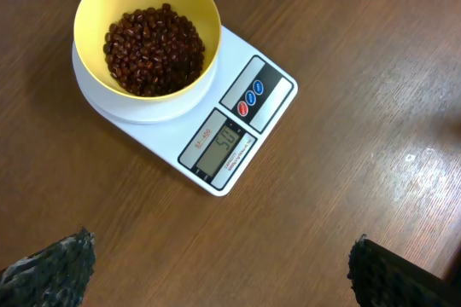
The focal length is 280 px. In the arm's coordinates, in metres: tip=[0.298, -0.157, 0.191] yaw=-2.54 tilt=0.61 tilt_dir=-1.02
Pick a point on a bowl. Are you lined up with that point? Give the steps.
Bowl: at (100, 13)
Going straight down, the gripper lands at: (218, 213)
Error right in the image ~ -0.108 m
Error up in the image ~ 0.176 m
Image right, in the arm's axes = (cos(yaw), sin(yaw)) = (cos(-2.54), sin(-2.54)) = (-0.824, -0.566)
Image up, in the arm's axes = (-sin(yaw), cos(yaw)) = (0.566, -0.824)
Move = error right * image right + error up * image up = -0.108 * (-0.824, -0.566) + 0.176 * (0.566, -0.824) = (0.189, -0.084) m
Target = tip + move = (0.298, -0.157) + (0.189, -0.084) = (0.487, -0.241) m
Length of the move = sqrt(0.189**2 + (-0.084)**2) = 0.207 m
Lined up (within 0.02 m)? 0.207 >= 0.02, so no
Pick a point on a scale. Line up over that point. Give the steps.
Scale: at (204, 129)
Going straight down, the gripper lands at: (218, 213)
Error right in the image ~ -0.016 m
Error up in the image ~ 0.086 m
Image right, in the arm's axes = (cos(yaw), sin(yaw)) = (cos(-2.54), sin(-2.54)) = (-0.824, -0.566)
Image up, in the arm's axes = (-sin(yaw), cos(yaw)) = (0.566, -0.824)
Move = error right * image right + error up * image up = -0.016 * (-0.824, -0.566) + 0.086 * (0.566, -0.824) = (0.062, -0.062) m
Target = tip + move = (0.298, -0.157) + (0.062, -0.062) = (0.360, -0.219) m
Length of the move = sqrt(0.062**2 + (-0.062)**2) = 0.088 m
Lined up before moving (within 0.02 m)? 0.088 >= 0.02, so no
